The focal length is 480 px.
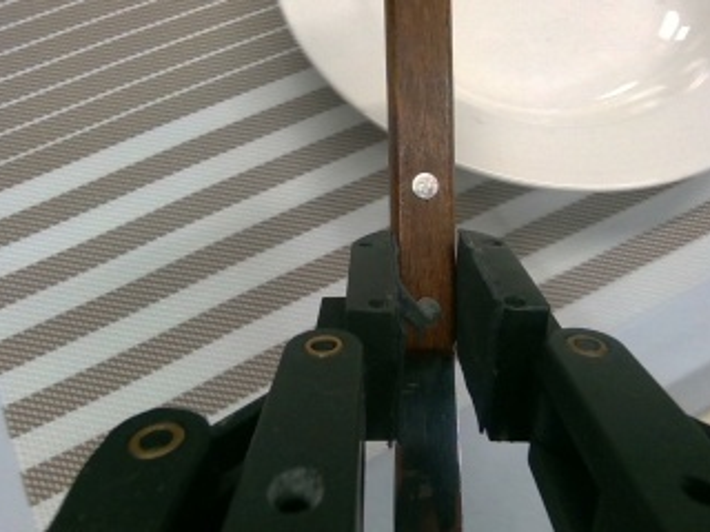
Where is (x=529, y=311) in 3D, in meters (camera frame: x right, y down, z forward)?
(0.027, 0.007, 0.074)

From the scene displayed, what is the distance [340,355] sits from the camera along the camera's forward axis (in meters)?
0.070

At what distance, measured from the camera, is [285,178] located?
0.189 meters

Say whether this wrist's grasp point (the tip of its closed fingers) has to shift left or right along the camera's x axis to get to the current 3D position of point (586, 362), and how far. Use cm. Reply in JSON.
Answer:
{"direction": "right", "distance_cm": 1.8}

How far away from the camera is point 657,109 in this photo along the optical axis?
17.2cm

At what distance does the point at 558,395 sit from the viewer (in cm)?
6.6

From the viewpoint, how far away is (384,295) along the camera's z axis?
7.8 cm

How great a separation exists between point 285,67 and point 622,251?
15.6cm

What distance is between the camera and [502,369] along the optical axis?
0.076 metres

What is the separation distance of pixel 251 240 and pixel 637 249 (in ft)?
0.482

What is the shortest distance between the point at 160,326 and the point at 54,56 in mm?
130

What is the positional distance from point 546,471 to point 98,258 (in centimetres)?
16.8

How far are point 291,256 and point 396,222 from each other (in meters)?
0.091

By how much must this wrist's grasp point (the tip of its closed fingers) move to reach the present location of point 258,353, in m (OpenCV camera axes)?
(-0.049, 0.029, 0.059)

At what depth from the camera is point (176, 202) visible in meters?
0.187

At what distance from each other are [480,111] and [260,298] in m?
0.103

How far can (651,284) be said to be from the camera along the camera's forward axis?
0.175 meters

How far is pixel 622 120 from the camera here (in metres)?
0.171

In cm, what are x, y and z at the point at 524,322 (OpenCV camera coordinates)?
(2.7, 0.9, 7.4)

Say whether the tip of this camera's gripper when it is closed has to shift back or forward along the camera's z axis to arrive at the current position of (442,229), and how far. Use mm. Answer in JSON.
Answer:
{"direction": "back", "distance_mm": 19}

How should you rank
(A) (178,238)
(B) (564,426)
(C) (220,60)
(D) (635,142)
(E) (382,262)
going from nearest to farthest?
(B) (564,426)
(E) (382,262)
(D) (635,142)
(A) (178,238)
(C) (220,60)

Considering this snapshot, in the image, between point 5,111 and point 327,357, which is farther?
point 5,111

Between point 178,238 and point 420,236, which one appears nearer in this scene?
point 420,236

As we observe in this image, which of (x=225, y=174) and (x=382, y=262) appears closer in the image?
(x=382, y=262)

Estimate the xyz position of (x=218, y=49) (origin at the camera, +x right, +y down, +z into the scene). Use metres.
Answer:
(-0.058, -0.093, 0.209)

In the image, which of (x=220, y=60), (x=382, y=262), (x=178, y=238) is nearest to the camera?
(x=382, y=262)

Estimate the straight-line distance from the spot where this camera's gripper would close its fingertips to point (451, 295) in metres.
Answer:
0.019
